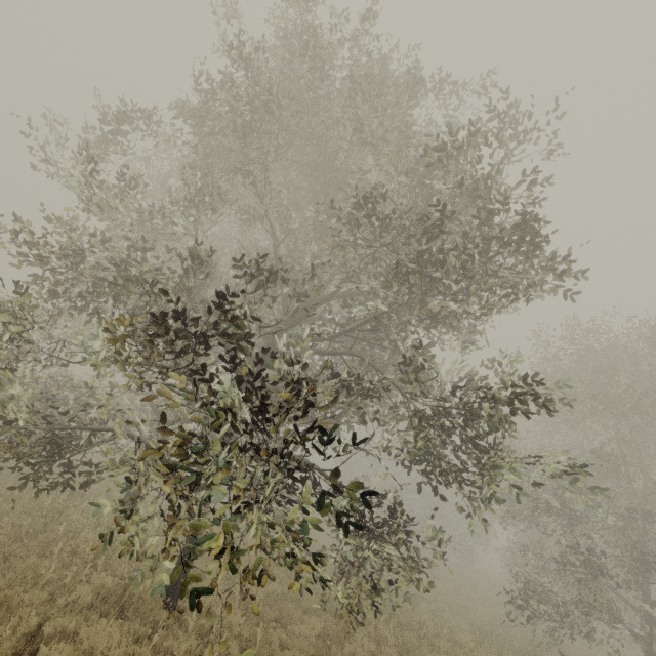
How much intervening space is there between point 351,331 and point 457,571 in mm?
32311

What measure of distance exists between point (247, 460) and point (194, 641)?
5.17m

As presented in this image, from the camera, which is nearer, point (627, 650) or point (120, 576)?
point (120, 576)

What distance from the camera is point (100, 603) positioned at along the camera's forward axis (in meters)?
6.39

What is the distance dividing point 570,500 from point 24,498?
687 inches

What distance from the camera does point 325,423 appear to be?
14.2ft

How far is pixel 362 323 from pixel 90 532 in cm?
842

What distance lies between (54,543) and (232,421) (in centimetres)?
736

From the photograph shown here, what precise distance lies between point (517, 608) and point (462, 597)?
713 cm

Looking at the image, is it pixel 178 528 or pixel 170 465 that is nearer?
pixel 178 528

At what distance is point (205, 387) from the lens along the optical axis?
5.14m

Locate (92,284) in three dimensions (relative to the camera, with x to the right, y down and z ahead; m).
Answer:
(-5.09, -0.94, 7.09)

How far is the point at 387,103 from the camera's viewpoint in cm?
908

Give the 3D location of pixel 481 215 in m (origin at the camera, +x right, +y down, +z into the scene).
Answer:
(2.56, -1.88, 5.48)

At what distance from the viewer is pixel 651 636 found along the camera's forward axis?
10.9m

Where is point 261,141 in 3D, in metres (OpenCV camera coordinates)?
(-1.90, -5.35, 9.44)

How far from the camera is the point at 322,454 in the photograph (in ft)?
9.62

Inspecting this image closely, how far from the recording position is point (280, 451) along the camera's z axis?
3.23 m

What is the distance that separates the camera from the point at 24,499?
8961 mm

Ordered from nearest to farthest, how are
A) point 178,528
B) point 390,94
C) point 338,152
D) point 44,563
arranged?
point 178,528, point 44,563, point 390,94, point 338,152

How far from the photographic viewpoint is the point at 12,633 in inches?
185

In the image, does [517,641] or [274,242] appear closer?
[274,242]

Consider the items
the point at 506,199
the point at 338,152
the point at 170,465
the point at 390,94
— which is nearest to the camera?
the point at 170,465
